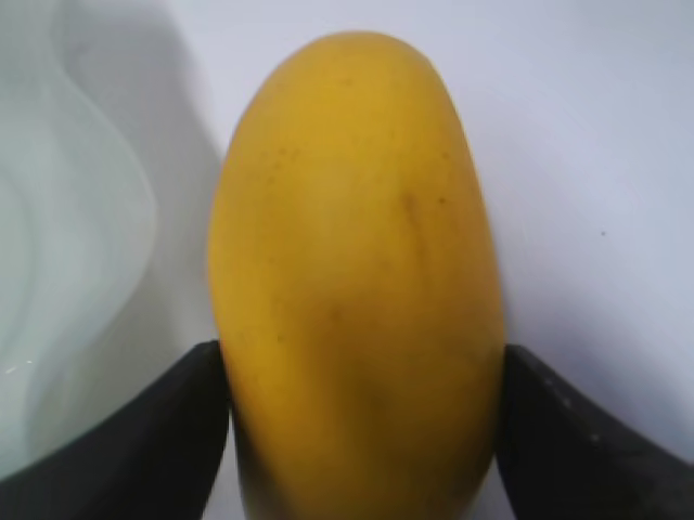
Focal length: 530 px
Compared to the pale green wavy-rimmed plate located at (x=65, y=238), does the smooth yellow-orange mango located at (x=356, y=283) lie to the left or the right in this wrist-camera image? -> Right
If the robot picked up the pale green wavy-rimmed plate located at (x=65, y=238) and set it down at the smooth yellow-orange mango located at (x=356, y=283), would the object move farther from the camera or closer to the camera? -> Closer
